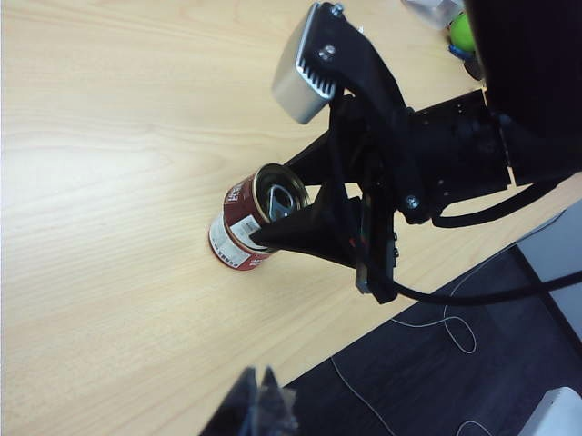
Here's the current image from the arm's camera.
Find a dark floor and give the pixel.
<436, 381>

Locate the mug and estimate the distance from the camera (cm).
I can't answer that: there isn't a mug in the photo.

Let me check the distance from the spot at pixel <285, 318> to the spot at pixel <498, 31>.
Roughly 25.0 centimetres

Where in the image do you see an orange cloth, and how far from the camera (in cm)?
I can't see the orange cloth here.

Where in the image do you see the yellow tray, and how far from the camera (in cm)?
I don't see any yellow tray in this image.

